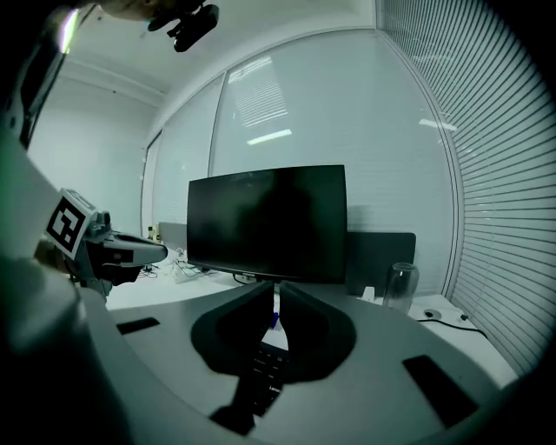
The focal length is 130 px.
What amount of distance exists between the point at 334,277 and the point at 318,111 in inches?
27.14

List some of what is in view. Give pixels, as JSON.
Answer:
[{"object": "keyboard", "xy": [266, 373]}]

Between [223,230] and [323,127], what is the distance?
23.54 inches

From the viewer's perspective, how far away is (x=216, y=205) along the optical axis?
46.4 cm

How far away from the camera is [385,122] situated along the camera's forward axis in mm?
377

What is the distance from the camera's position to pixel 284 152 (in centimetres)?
57.5

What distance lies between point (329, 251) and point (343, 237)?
0.189ft

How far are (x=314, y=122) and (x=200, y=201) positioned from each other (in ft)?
1.986

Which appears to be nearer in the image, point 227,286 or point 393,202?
point 393,202

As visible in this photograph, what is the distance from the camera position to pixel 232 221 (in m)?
0.445

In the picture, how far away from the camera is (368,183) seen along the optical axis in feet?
1.429

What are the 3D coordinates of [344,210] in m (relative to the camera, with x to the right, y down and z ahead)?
(0.192, -0.022, 0.360)

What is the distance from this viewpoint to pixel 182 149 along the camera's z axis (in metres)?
1.011

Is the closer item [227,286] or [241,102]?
[227,286]

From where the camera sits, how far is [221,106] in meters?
0.788

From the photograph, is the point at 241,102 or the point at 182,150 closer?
the point at 241,102

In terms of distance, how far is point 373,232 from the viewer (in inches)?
15.22

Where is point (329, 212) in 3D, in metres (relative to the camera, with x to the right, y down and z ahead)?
(0.150, -0.017, 0.370)
